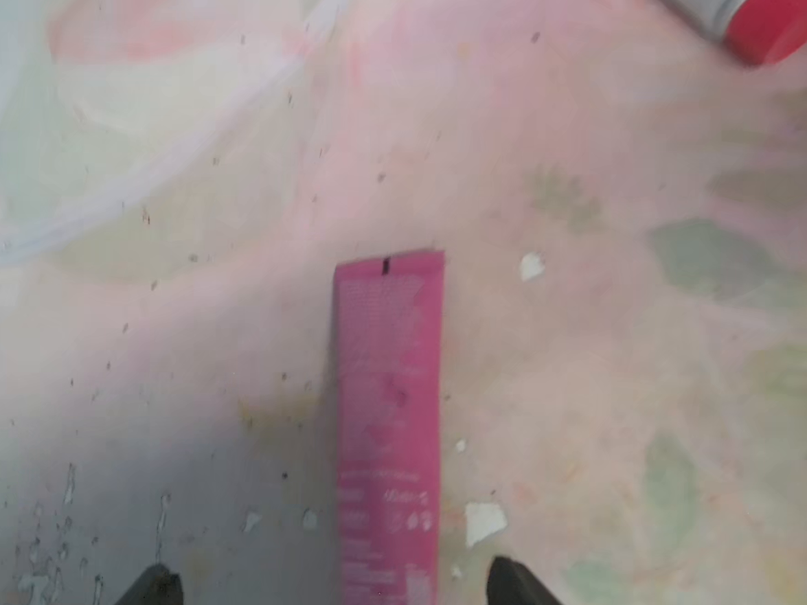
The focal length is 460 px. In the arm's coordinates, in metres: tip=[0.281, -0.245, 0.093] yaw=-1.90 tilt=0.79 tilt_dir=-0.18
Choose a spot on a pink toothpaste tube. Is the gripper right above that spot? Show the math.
Pink toothpaste tube: at (386, 291)
Where the gripper would land: (365, 519)
Gap right in the picture ≈ 0.010 m
Gap up in the picture ≈ 0.077 m
Picture right, in the arm's axes = (cos(yaw), sin(yaw)) = (cos(-1.90), sin(-1.90)) = (-0.323, -0.946)
Picture up, in the arm's axes = (-sin(yaw), cos(yaw)) = (0.946, -0.323)
Move = gap right × picture right + gap up × picture up = 0.010 × (-0.323, -0.946) + 0.077 × (0.946, -0.323) = (0.070, -0.034) m
New position = tip + move = (0.281, -0.245) + (0.070, -0.034) = (0.351, -0.279) m
Length of the move = √(0.070² + (-0.034)²) = 0.078 m
Lined up (within 0.02 m)? 0.078 ≥ 0.02, so no
